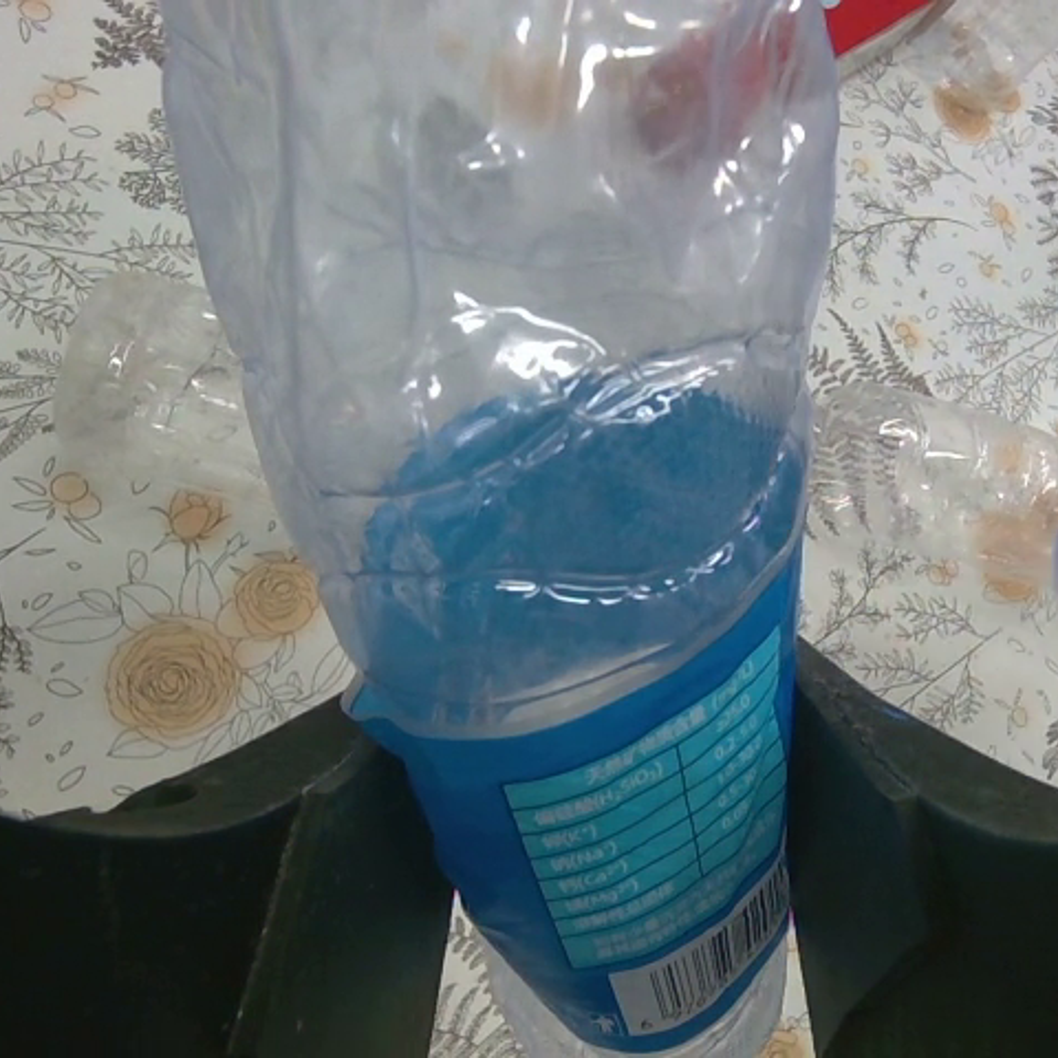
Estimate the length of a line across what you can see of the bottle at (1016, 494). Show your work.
Real size ≈ 7.8 cm
Endpoints: (986, 580), (1039, 431)
Size in the image = √((1039 − 986)² + (580 − 431)²) = 158 px
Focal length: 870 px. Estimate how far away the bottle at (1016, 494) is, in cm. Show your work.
Depth = focal length × real size / size in the image = 870 × 7.8 / 158 = 42.9 cm
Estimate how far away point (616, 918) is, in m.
0.100
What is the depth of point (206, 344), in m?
0.308
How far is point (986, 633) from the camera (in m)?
0.406
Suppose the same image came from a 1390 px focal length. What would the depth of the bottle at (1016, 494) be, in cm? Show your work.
Depth = focal length × real size / size in the image = 1390 × 7.8 / 158 = 68.6 cm
